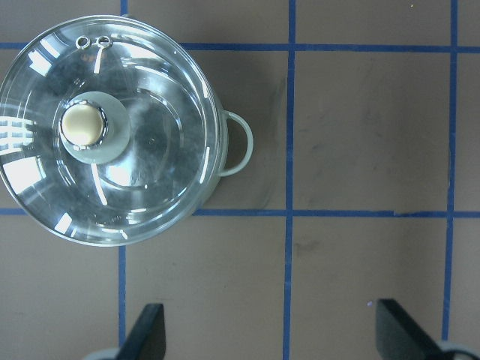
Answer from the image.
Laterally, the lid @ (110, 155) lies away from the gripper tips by 138 millimetres to the left.
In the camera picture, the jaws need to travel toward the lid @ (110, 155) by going up.
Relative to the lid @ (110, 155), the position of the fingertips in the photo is lower.
